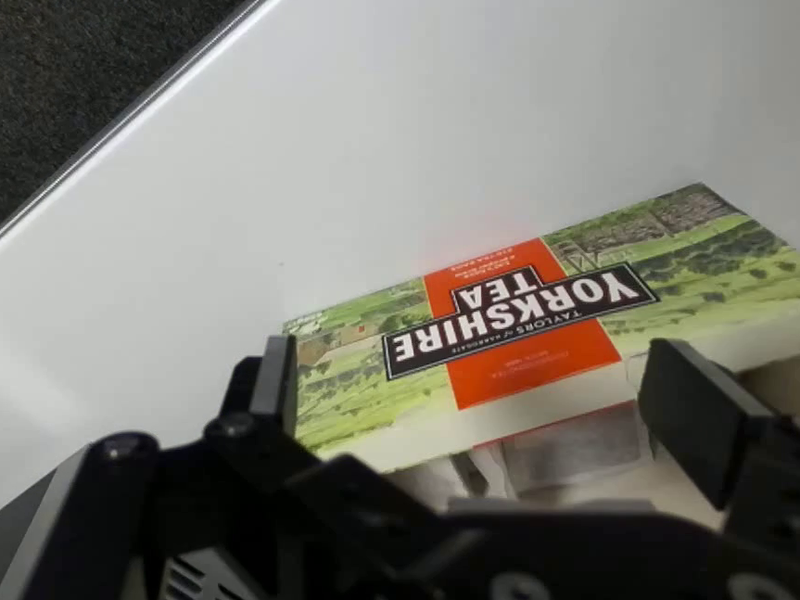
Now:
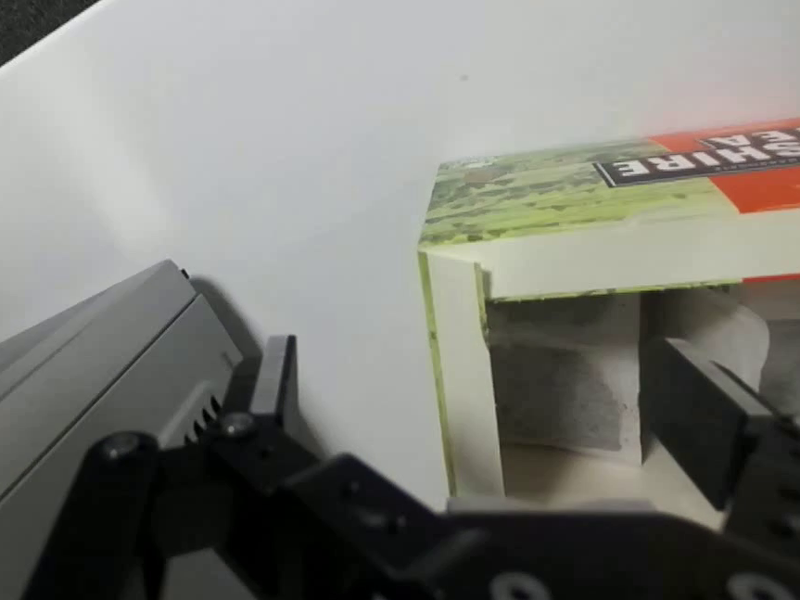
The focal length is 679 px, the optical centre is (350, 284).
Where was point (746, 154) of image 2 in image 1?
[474, 325]
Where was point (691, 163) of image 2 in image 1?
[440, 341]
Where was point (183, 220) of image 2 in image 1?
[91, 407]
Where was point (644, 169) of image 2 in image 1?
[411, 349]
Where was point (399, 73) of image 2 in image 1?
[228, 276]
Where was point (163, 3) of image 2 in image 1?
[25, 268]
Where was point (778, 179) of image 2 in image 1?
[485, 366]
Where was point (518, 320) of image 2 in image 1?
hidden
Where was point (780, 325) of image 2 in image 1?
hidden
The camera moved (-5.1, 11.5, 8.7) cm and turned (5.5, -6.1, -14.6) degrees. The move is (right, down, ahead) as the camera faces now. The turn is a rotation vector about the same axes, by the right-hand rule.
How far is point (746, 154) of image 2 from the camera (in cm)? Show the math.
In image 1: (474, 325)
Lens distortion: small
Corrected for the turn = (474, 325) rotated by (-5.5, 6.1, 14.6) degrees = (528, 433)
Parallax in y = 433 − 154 = 279 px
Pixels from centre = 433 − 284 = 149 px
Depth = (focal length × move down − pixels from centre × move ahead) ÷ parallax = (679 × 11.5 − 149 × 8.7) ÷ 279 = (7808.5 − 1296.3) ÷ 279 = 6512.2 ÷ 279 = 23.3 cm
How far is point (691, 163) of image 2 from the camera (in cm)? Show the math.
In image 1: (440, 341)
Lens distortion: small
Corrected for the turn = (440, 341) rotated by (-5.5, 6.1, 14.6) degrees = (490, 440)
Parallax in y = 440 − 163 = 277 px
Pixels from centre = 440 − 284 = 156 px
Depth = (focal length × move down − pixels from centre × move ahead) ÷ parallax = (679 × 11.5 − 156 × 8.7) ÷ 277 = (7808.5 − 1357.2) ÷ 277 = 6451.3 ÷ 277 = 23.3 cm
